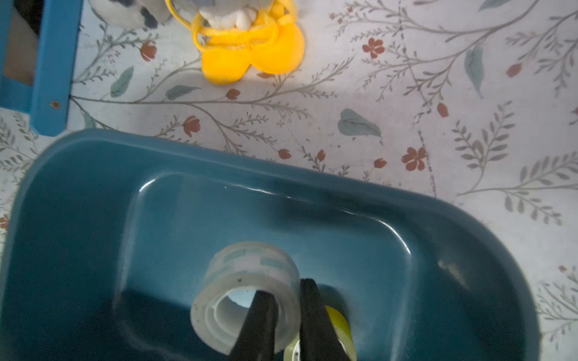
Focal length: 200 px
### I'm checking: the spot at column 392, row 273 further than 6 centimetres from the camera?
yep

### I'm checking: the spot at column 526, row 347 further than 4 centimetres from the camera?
yep

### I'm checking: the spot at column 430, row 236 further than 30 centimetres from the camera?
nope

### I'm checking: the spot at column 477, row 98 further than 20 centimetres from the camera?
nope

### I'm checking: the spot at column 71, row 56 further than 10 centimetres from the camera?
yep

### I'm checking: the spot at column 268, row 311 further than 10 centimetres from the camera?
nope

